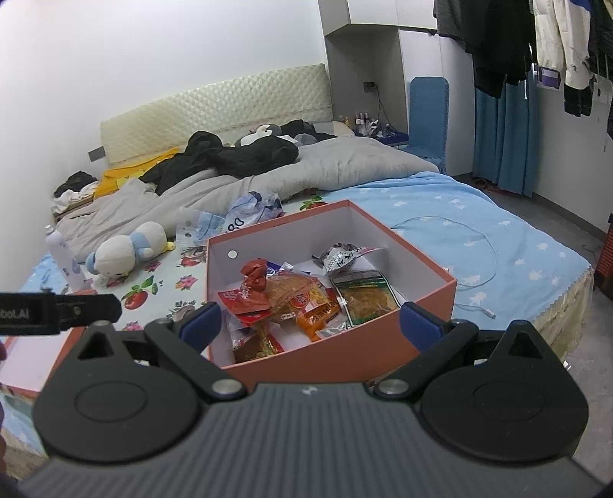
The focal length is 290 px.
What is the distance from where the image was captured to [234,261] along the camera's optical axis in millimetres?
574

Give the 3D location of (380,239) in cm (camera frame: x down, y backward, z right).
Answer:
(0.3, -49.5, 12.3)

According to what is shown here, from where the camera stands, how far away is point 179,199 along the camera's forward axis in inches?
33.58

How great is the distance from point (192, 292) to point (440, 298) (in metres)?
0.497

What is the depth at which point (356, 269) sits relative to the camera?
56.0cm

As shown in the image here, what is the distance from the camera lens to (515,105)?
1.512m

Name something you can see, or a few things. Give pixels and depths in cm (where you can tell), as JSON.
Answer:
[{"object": "open salmon-pink box", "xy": [345, 346], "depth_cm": 28.3}, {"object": "white cable", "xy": [490, 313]}, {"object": "white spray bottle", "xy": [63, 256]}, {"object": "crumpled plastic bag", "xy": [238, 213], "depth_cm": 73.6}, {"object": "plush penguin", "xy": [128, 247], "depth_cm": 64.4}]

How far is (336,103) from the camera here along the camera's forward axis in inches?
80.29

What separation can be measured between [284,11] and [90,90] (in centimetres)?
164.9

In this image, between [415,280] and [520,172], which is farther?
[520,172]

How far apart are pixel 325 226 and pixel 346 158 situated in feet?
1.504

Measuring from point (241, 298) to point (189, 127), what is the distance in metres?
1.843

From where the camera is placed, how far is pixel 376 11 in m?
1.371

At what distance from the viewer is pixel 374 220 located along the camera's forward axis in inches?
19.43

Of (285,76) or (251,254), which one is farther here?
(285,76)

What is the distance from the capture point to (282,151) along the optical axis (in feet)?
3.501

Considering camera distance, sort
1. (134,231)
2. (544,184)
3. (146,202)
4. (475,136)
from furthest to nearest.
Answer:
(475,136) → (544,184) → (146,202) → (134,231)

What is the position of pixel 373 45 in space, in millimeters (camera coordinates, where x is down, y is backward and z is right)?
(-1491, -1793, 482)
